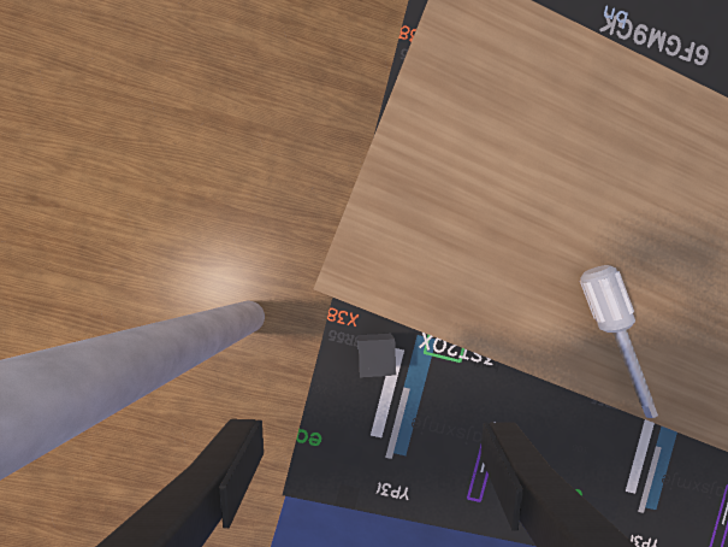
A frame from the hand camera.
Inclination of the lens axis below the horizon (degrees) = 88
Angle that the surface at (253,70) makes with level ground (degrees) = 0
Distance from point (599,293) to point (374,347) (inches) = 6.3
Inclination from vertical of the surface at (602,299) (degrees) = 37
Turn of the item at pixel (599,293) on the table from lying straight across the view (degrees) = 67
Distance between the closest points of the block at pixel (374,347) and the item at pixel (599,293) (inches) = 5.5
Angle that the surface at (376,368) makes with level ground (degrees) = 0
